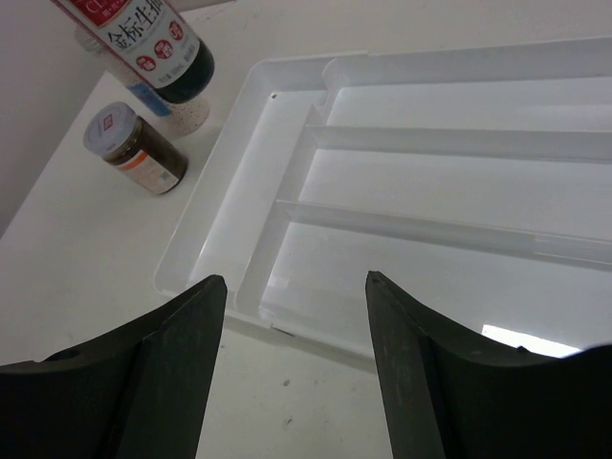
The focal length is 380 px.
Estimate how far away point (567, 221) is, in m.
0.257
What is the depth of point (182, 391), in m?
0.099
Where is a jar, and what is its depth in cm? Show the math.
Pixel: (118, 134)
Endpoints: (121, 171), (152, 127)
Size in the image = √((152 - 121)² + (171 - 127)²) = 54 px
True size ≈ 5.7 cm
Distance = focal length × true size / size in the image = 380 × 5.7 / 54 = 40.1 cm
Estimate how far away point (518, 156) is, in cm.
28.9
